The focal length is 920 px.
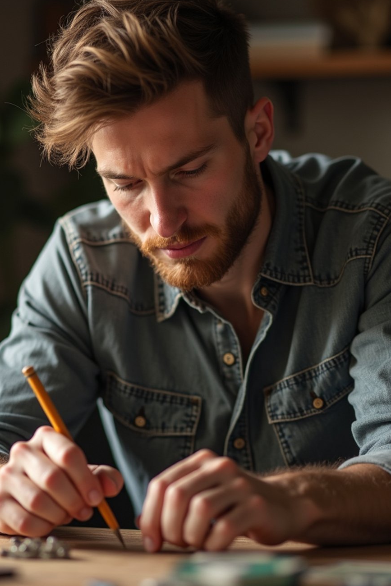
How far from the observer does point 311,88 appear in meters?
3.53

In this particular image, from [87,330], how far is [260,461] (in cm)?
36

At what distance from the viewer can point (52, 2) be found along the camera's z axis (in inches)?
142

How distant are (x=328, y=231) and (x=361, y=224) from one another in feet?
0.23

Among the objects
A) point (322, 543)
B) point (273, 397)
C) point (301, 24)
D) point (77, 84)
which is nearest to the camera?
point (322, 543)

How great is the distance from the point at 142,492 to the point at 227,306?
14.0 inches

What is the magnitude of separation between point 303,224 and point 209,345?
0.26 m

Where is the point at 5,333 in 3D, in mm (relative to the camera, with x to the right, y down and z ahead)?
(-607, 130, 2935)

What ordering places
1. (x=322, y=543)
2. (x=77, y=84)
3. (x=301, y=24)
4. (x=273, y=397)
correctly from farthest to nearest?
(x=301, y=24) → (x=273, y=397) → (x=77, y=84) → (x=322, y=543)

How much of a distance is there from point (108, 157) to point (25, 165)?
2.26 meters

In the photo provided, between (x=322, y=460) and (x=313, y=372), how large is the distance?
156 millimetres

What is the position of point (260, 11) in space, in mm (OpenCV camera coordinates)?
(252, -1083, 3558)

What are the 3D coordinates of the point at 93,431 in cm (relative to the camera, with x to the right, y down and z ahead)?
(-19, 26, 169)

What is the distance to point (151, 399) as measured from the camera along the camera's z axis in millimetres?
1525

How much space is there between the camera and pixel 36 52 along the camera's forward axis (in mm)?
3541

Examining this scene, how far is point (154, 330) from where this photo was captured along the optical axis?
5.16 ft

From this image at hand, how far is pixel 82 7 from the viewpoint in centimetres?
141

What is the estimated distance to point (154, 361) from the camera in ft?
5.07

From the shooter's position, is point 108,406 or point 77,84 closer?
point 77,84

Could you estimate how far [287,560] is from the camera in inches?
28.8

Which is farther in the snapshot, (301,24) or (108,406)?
(301,24)

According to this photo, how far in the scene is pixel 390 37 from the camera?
334 cm

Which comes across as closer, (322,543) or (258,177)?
(322,543)
